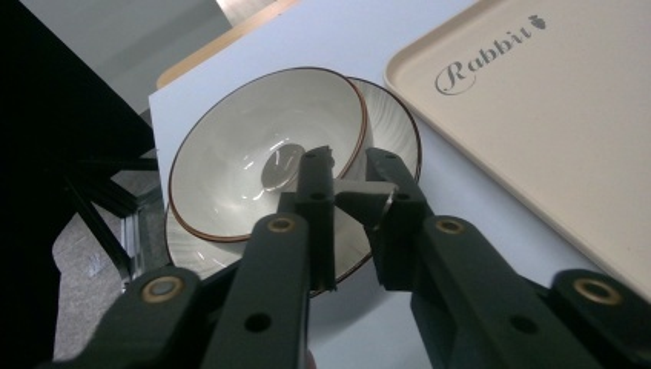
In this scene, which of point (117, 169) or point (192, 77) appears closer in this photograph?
point (192, 77)

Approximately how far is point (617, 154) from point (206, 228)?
0.23 meters

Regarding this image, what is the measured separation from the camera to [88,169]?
4.161 feet

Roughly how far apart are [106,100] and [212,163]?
1.23m

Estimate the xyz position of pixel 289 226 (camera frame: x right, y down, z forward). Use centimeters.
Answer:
(-0.8, 1.0, 7.7)

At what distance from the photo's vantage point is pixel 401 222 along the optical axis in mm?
83

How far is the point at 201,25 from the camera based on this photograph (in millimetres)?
1658

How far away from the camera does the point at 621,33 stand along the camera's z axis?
0.736 ft

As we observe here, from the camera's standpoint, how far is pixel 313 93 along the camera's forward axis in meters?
0.20

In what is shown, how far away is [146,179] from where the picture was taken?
59.45 inches

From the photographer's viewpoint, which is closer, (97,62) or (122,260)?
(122,260)

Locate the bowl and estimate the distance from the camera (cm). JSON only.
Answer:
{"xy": [264, 154], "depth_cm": 22.7}

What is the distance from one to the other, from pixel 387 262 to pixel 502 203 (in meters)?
0.13

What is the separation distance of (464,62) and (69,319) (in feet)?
5.01

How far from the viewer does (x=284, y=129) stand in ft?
0.73

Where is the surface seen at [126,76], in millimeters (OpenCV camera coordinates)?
(-969, -529, 1611)

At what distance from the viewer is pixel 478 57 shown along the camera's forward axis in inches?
10.17

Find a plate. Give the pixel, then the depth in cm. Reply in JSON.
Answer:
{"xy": [396, 114], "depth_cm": 21.8}

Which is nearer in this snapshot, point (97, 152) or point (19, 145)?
point (19, 145)
